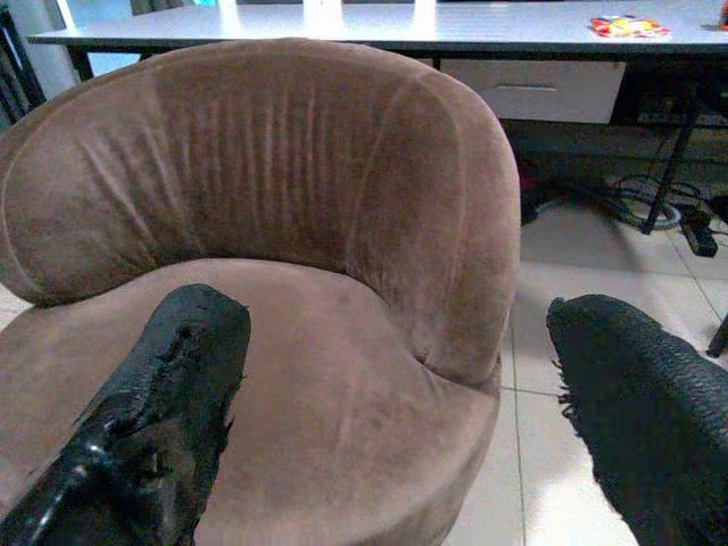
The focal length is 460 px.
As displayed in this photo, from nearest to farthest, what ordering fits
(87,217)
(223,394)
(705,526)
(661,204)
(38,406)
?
(705,526)
(223,394)
(38,406)
(87,217)
(661,204)

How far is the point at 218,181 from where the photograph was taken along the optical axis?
2.711ft

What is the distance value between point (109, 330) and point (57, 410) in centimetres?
14.3

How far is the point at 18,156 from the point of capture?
728 mm

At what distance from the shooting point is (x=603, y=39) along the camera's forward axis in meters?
0.798

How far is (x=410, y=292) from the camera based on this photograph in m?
0.637

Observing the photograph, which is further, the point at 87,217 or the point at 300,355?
the point at 87,217

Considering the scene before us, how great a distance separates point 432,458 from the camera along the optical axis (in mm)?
558

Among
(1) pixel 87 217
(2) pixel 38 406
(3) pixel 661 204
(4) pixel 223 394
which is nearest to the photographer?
(4) pixel 223 394

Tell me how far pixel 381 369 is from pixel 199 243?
0.453 metres

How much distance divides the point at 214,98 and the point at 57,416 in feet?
1.787

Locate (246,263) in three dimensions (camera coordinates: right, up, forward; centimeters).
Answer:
(-21.7, 1.0, 87.1)

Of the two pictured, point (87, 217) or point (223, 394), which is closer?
point (223, 394)

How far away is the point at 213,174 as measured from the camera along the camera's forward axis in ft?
2.705

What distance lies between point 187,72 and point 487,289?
64.6cm

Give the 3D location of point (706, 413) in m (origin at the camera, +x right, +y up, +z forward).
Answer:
(0.046, -0.019, 0.063)

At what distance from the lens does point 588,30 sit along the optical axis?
0.856 m

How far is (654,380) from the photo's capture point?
0.230 feet

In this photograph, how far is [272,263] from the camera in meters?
0.868

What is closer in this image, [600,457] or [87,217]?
[600,457]

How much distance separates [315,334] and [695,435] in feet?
2.095

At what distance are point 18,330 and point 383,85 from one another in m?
0.701

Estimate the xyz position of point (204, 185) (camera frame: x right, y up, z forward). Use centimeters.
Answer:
(-28.3, 14.8, 83.2)
